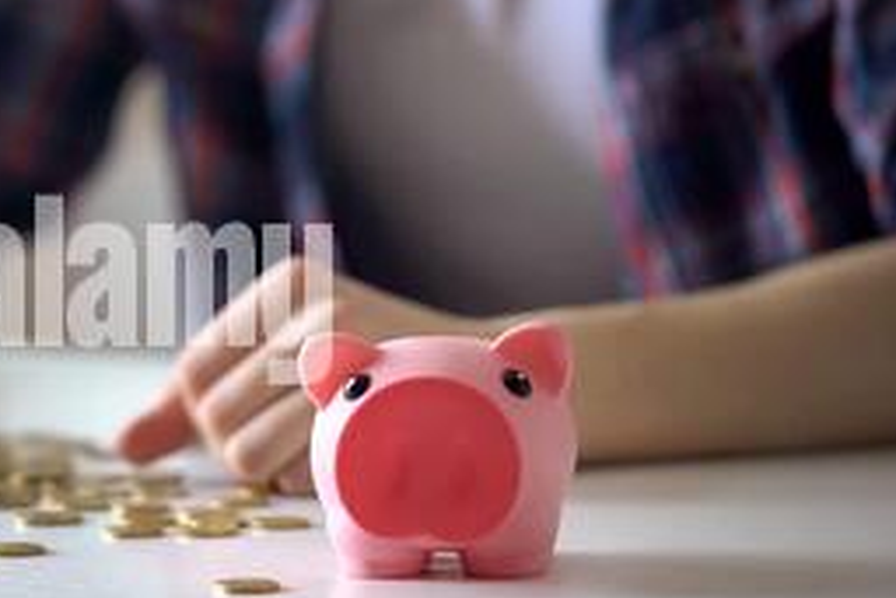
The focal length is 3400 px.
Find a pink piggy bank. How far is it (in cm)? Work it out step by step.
Location: (442, 449)
Endpoints: (313, 438), (572, 459)
Size in pixels = sqrt((572 - 313)^2 + (459 - 438)^2) = 260 px
Real size: about 7.6 cm
Depth = focal length * real size / size in pixels = 3400 * 7.6 / 260 = 99.4 cm
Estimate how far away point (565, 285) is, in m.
1.546
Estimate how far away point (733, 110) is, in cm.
142.2
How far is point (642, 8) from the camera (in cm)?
141.6
